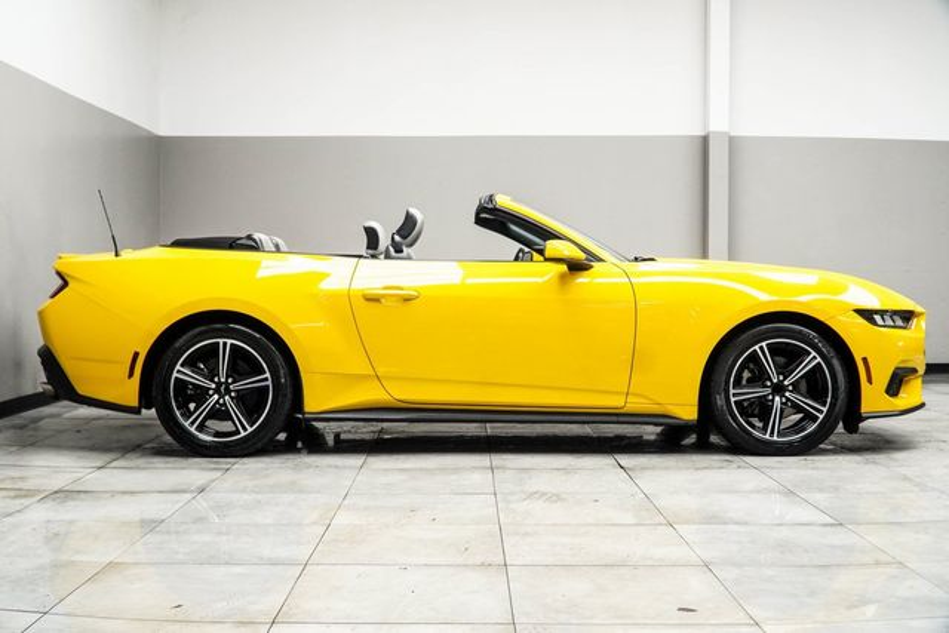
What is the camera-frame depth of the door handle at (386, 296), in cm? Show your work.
Opposite edges: (361, 295), (419, 294)
Physical size across the line of sight ~ 28.5 cm
Apparent size = sqrt((419 - 361)**2 + (295 - 294)**2) = 58 px
Focal length ~ 980 px
Distance from the camera = focal length * physical size / apparent size = 980 * 28.5 / 58 = 481.6 cm
